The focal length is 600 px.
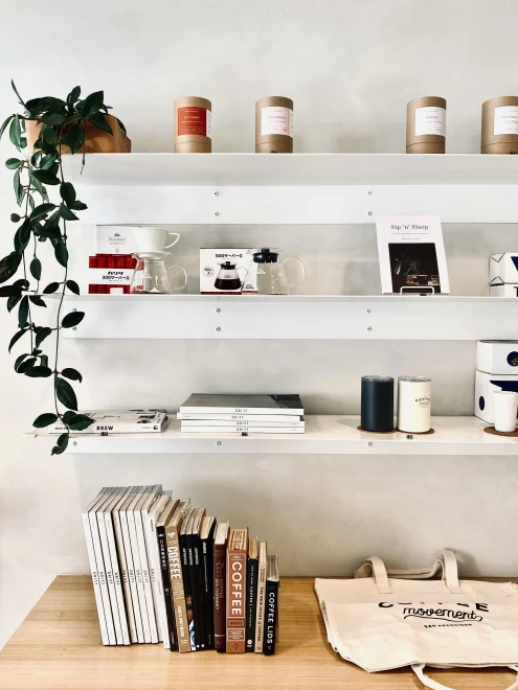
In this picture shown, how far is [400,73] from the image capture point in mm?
1552

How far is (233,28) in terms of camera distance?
155 cm

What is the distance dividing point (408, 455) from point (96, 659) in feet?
2.97

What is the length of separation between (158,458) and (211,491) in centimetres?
17

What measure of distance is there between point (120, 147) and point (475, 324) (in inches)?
39.2

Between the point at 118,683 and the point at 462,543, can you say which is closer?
the point at 118,683

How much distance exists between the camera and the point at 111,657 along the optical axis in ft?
4.27

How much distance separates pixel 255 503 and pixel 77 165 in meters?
0.98

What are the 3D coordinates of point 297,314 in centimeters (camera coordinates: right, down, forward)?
(10, -8, 158)

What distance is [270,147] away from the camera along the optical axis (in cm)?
135

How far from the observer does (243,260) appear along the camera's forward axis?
147cm

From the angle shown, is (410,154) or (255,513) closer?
(410,154)

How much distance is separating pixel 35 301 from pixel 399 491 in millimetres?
1055

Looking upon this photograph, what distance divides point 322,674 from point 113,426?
0.71 m

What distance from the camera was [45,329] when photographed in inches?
53.8

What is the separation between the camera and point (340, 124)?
157 centimetres

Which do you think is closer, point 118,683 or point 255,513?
point 118,683

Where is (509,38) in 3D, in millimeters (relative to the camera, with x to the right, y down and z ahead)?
(647, -794, 1538)

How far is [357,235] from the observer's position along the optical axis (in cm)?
158

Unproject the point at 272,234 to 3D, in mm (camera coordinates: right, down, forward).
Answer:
(36, -292, 1578)

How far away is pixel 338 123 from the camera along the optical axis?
157 centimetres
